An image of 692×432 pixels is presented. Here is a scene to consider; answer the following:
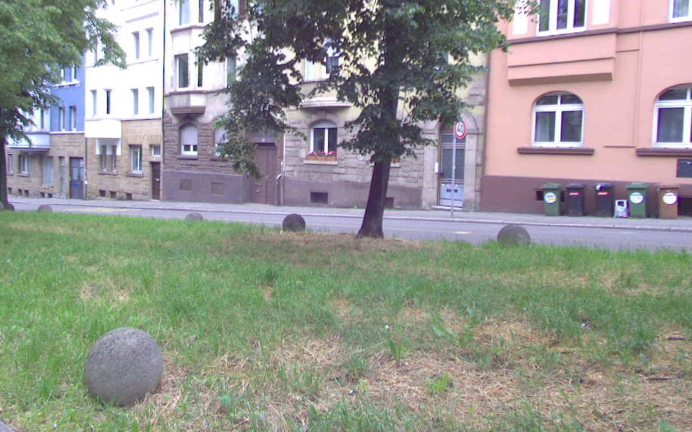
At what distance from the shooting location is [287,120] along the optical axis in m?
9.57

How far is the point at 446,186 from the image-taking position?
64.8 ft

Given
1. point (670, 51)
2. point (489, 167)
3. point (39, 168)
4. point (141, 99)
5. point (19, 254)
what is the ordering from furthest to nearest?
point (39, 168)
point (141, 99)
point (489, 167)
point (670, 51)
point (19, 254)

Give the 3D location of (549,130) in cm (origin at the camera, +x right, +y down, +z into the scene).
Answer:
(626, -264, 1785)

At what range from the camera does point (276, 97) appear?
7936 millimetres

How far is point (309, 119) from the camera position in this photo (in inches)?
894

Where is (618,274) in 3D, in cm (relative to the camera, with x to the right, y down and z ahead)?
(282, 58, 618)

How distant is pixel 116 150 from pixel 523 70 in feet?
78.7

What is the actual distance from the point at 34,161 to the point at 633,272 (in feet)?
137

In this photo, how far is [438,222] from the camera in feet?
54.7

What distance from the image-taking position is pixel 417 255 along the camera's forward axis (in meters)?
7.54

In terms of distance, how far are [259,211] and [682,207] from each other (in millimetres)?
14081

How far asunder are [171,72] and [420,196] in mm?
15271

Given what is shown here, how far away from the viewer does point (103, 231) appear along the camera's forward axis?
11.4 metres

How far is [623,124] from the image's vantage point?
16192mm

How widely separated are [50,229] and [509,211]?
13.3 metres

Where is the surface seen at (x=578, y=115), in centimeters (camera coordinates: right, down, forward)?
(699, -300, 1741)

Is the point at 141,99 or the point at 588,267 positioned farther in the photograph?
the point at 141,99

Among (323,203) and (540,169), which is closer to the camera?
(540,169)

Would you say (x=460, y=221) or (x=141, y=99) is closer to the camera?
(x=460, y=221)

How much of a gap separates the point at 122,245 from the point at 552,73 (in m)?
13.5

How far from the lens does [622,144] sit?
53.3 ft

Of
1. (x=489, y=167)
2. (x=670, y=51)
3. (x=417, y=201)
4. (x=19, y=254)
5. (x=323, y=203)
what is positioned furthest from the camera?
(x=323, y=203)
